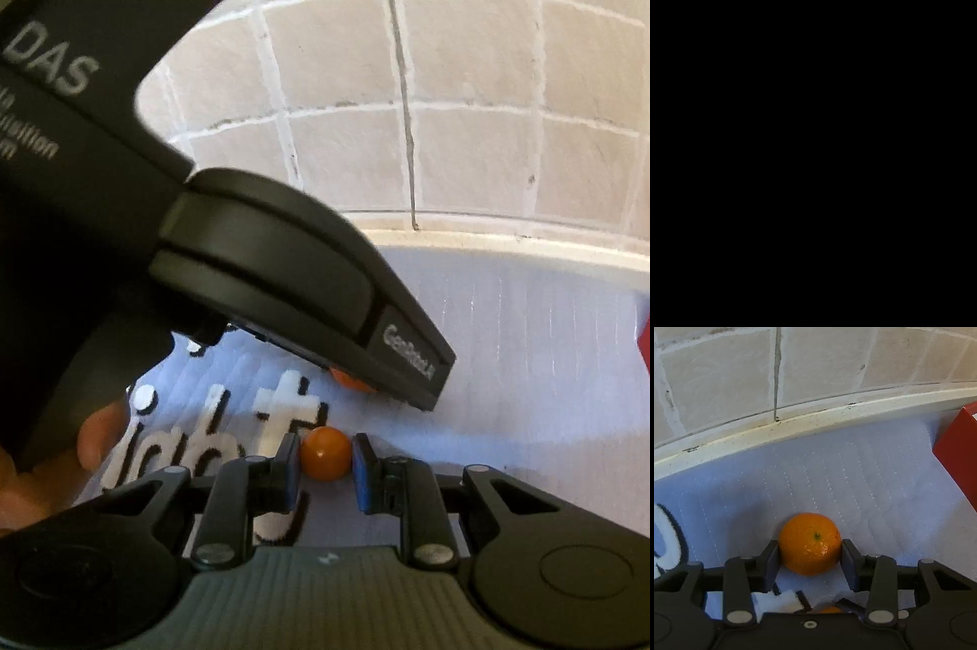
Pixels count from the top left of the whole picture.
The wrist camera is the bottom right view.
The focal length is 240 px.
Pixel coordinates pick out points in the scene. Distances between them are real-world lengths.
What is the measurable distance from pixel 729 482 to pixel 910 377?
0.20 metres

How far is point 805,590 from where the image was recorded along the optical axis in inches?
5.85

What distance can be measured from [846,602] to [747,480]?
11.0 cm

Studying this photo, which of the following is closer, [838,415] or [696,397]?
[696,397]

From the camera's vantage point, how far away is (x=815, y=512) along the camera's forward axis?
173mm

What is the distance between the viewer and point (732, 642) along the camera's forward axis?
0.161 ft

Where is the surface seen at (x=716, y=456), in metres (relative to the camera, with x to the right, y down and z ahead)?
(-0.074, -0.024, 0.172)

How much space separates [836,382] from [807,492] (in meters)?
0.09

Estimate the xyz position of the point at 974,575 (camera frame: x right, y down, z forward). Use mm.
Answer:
(140, 76, 169)

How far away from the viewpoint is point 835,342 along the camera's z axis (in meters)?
0.15

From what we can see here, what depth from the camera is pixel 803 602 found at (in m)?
0.14

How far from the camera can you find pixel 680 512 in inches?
5.85

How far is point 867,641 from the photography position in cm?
5.1

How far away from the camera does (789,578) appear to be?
15.1cm

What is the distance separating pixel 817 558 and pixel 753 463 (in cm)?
8.5

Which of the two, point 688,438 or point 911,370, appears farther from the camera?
point 911,370

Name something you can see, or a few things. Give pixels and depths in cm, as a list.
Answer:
- mandarin (809, 543): 14.0 cm
- pale blue mat (874, 481): 19.5 cm

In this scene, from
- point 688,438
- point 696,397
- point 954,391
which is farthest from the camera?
point 954,391
